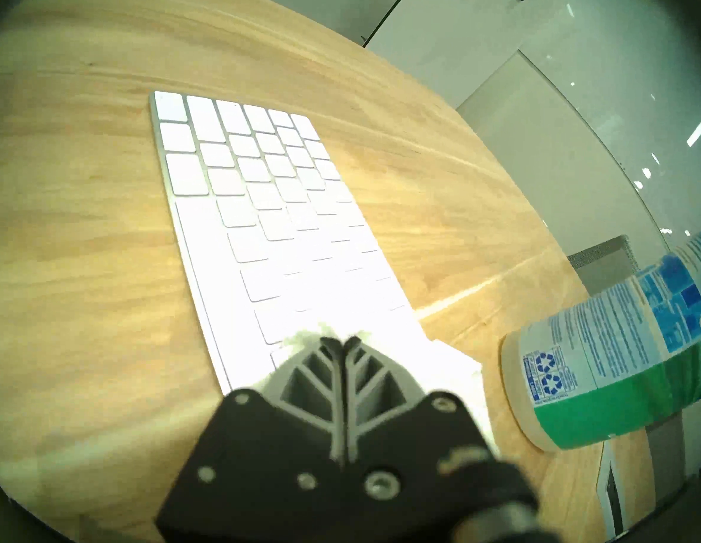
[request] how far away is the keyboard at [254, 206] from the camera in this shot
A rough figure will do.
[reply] 14 centimetres
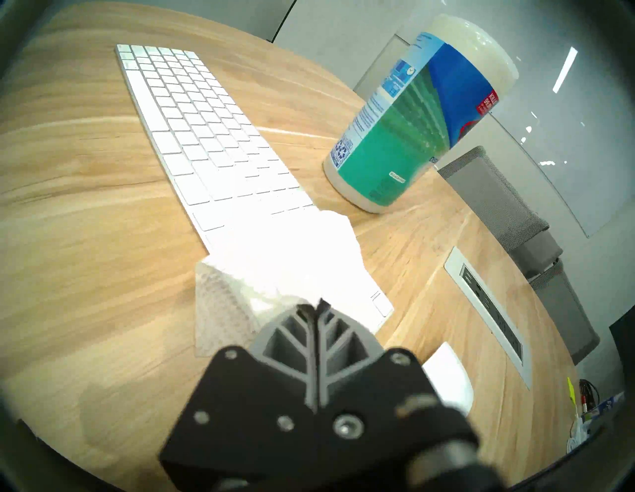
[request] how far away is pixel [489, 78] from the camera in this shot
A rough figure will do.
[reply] 18 centimetres
